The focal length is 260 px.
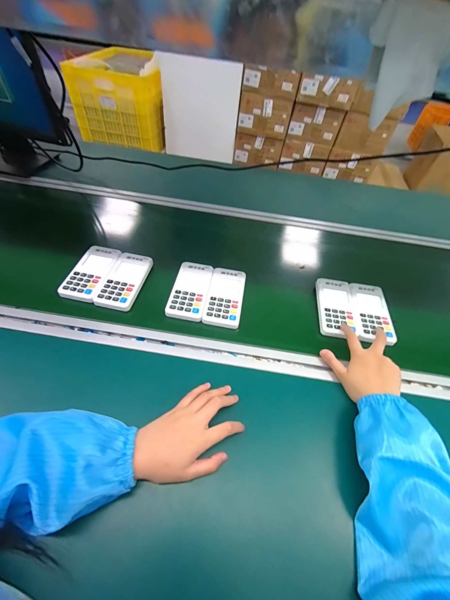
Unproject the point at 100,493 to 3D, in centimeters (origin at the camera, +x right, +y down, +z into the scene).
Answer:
(-13.3, 20.6, 27.9)

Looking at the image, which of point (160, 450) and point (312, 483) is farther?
point (312, 483)

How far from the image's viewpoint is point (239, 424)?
356 millimetres

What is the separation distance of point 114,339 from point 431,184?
189.3 cm

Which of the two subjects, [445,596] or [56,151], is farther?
[56,151]

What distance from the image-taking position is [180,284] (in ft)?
1.70

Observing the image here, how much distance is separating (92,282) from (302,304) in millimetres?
420

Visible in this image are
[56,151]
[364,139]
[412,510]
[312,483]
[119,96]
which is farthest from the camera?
[364,139]

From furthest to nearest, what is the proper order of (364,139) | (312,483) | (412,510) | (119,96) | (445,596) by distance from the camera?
(364,139), (119,96), (312,483), (412,510), (445,596)

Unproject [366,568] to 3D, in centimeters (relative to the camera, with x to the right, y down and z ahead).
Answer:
(15.6, 29.7, 29.0)

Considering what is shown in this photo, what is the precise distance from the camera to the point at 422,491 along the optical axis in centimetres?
29.7

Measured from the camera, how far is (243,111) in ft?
4.71

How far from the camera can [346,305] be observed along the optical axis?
52.6cm

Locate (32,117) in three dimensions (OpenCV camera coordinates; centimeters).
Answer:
(-53.2, -50.6, 72.1)

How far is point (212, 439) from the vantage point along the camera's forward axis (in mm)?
335

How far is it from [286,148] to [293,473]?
1.67 m

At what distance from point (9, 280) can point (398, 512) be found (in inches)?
41.50

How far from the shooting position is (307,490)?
0.35m

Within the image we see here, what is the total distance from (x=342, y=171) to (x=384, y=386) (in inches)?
61.66

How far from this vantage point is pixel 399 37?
0.26 meters

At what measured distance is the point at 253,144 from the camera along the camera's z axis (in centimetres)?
156.5

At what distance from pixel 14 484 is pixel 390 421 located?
424 millimetres
